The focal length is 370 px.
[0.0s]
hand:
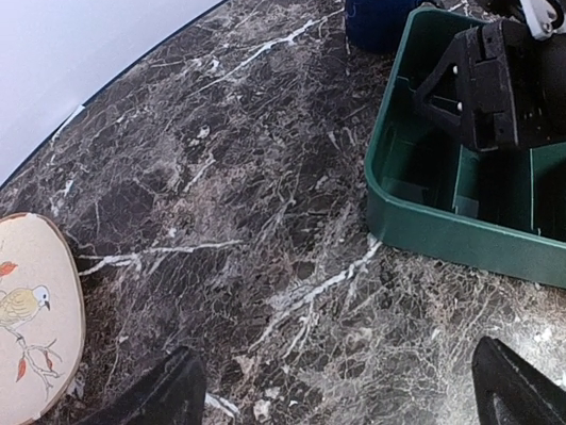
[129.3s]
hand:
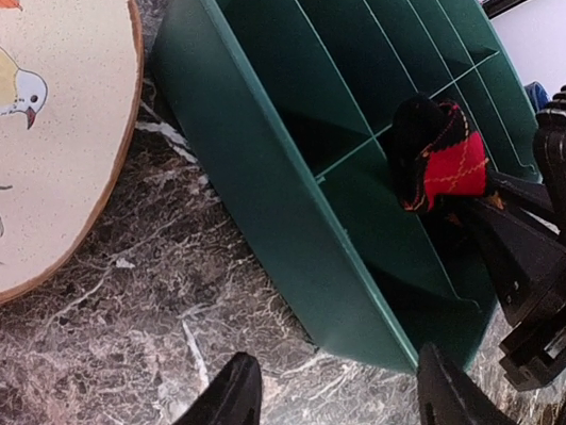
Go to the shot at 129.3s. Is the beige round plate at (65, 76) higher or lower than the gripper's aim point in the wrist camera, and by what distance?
Up: 2.8 inches.

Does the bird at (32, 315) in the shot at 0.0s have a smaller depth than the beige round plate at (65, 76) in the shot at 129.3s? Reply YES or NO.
NO.

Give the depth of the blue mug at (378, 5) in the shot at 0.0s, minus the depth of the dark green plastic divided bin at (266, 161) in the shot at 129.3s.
8.9 inches.

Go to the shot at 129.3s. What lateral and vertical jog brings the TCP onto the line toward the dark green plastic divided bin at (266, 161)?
Left: 1.0 inches and up: 1.3 inches.

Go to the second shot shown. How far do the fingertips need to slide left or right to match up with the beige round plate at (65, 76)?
Left: 5.0 inches.

